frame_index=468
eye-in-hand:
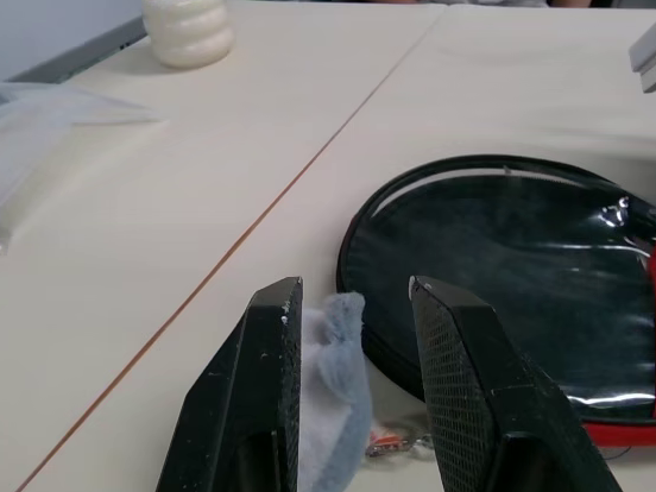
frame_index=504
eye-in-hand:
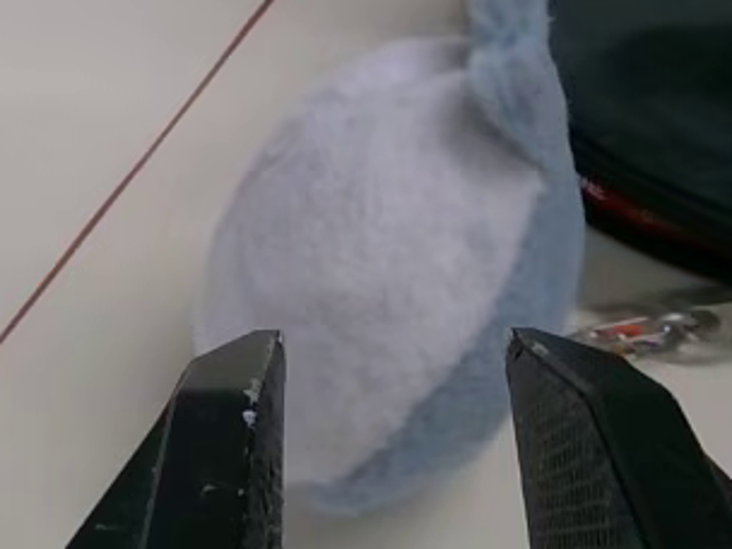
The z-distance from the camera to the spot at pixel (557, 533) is 3.4 in.
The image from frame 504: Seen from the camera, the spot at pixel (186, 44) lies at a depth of 11.2 in.
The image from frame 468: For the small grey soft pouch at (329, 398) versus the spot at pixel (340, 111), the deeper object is the spot at pixel (340, 111).
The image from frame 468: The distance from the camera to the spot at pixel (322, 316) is 8.1 in.
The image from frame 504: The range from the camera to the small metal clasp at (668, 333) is 7.7 in.
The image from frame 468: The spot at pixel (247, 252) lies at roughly 11.4 in from the camera.
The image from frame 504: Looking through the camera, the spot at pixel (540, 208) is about 6.1 in away.
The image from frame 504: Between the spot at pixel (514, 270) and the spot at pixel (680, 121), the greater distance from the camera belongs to the spot at pixel (680, 121).
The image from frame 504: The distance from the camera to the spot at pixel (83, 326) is 8.7 in.
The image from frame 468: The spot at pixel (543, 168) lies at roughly 11.7 in from the camera.
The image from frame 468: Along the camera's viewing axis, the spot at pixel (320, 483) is 6.8 in out.
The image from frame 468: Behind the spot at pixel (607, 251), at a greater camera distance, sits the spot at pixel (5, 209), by 4.0 in.
